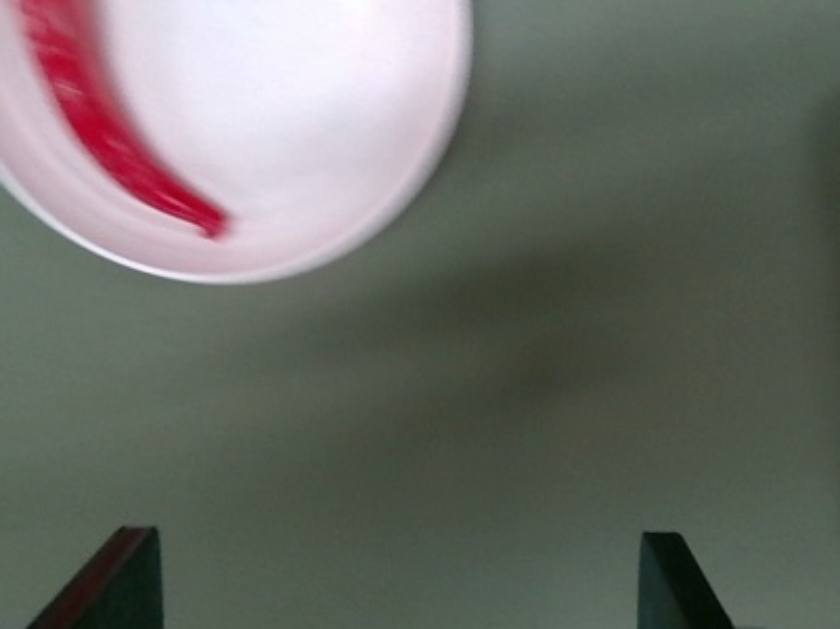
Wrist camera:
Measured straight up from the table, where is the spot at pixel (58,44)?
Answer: 2.5 cm
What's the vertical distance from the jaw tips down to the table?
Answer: 19.4 cm
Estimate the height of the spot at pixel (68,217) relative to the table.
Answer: 2.1 cm
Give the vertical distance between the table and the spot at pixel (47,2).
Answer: 2.7 cm
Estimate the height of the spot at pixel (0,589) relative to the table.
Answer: 0.0 cm
